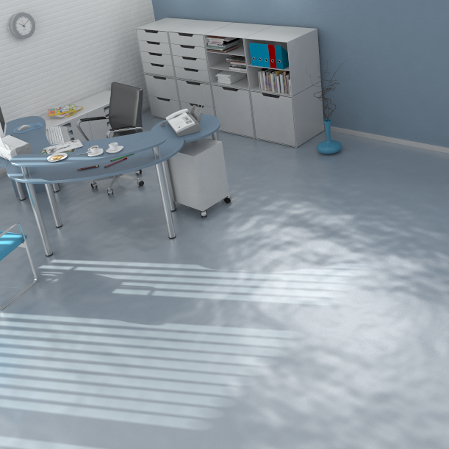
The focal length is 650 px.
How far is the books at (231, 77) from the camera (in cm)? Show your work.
Edge pixels: (216, 75), (246, 77)
True span ~ 34.5 cm
Span in pixels = sqrt((246 - 216)**2 + (77 - 75)**2) = 30 px
Distance = focal length * true span / span in pixels = 650 * 34.5 / 30 = 747.5 cm
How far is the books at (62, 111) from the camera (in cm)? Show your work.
Edge pixels: (48, 114), (76, 108)
True span ~ 32.2 cm
Span in pixels = sqrt((76 - 48)**2 + (114 - 108)**2) = 29 px
Distance = focal length * true span / span in pixels = 650 * 32.2 / 29 = 721.7 cm
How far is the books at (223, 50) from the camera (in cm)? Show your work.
Edge pixels: (207, 51), (238, 47)
True span ~ 34.4 cm
Span in pixels = sqrt((238 - 207)**2 + (51 - 47)**2) = 31 px
Distance = focal length * true span / span in pixels = 650 * 34.4 / 31 = 721.3 cm
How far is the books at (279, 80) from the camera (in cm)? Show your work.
Edge pixels: (280, 70), (279, 93)
True span ~ 23.4 cm
Span in pixels = sqrt((280 - 279)**2 + (93 - 70)**2) = 23 px
Distance = focal length * true span / span in pixels = 650 * 23.4 / 23 = 661.3 cm
